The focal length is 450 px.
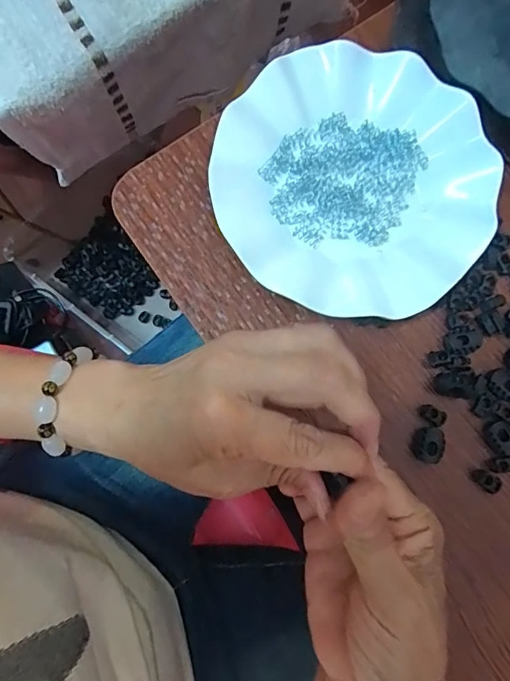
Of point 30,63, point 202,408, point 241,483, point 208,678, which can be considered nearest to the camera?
point 202,408

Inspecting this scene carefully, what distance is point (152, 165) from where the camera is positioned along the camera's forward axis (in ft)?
1.046

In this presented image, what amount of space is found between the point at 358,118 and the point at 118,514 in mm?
370

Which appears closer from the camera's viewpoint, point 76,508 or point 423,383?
point 423,383

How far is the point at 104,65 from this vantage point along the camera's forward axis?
1.192 feet

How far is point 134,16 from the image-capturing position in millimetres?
356

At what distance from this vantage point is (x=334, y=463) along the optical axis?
0.637 ft

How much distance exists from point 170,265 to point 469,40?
0.768 feet

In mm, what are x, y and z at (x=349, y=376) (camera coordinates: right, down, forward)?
(40, 15, 193)

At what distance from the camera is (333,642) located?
0.218m

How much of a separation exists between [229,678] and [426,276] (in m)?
0.363

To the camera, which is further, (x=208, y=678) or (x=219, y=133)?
(x=208, y=678)

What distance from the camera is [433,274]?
11.43 inches

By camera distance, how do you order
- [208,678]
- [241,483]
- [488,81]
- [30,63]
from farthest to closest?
1. [208,678]
2. [30,63]
3. [488,81]
4. [241,483]

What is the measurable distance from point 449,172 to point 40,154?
1.169 ft

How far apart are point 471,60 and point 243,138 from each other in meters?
0.151

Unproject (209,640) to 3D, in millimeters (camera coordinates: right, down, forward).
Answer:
(-40, 265, 402)

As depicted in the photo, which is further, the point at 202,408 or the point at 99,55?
the point at 99,55

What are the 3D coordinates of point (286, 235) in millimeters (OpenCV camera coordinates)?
(21, -71, 304)

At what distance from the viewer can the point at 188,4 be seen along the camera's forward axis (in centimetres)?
36.7

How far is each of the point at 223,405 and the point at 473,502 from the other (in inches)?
7.92

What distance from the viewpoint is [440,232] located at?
30.0 centimetres

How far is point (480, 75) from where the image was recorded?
0.942ft
